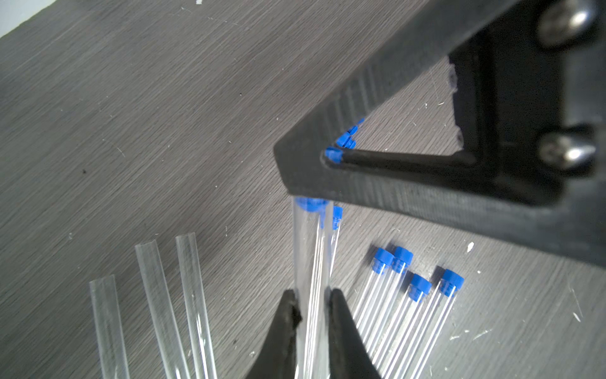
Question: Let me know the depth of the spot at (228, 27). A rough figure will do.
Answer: 24 cm or so.

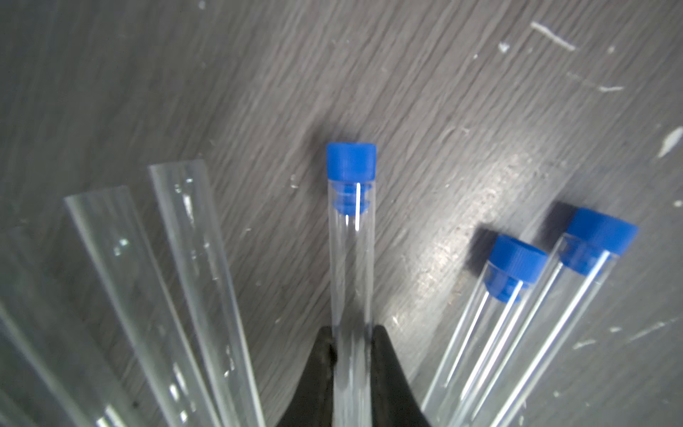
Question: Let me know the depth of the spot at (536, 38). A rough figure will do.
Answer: 8 cm or so.

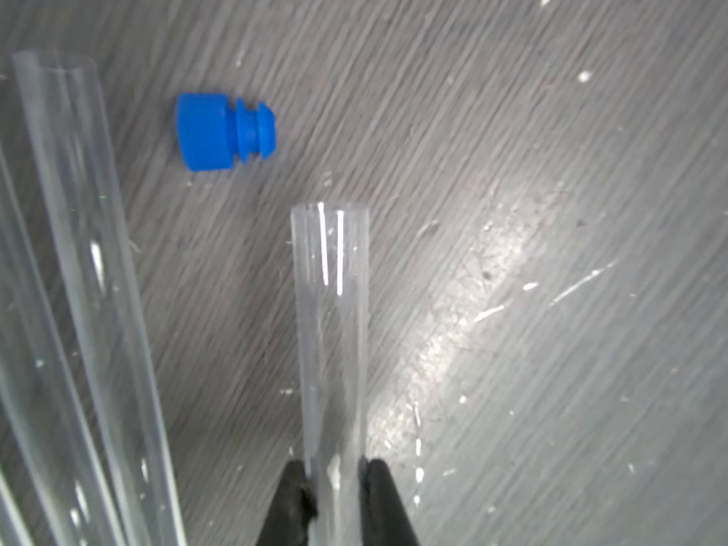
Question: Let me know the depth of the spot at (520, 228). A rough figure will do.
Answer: 11 cm or so.

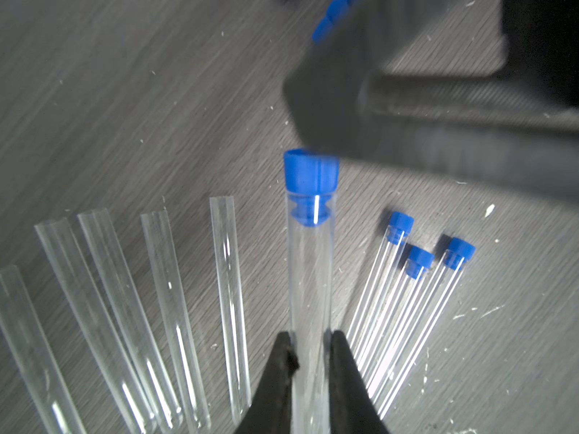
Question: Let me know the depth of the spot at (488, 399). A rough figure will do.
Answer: 18 cm or so.

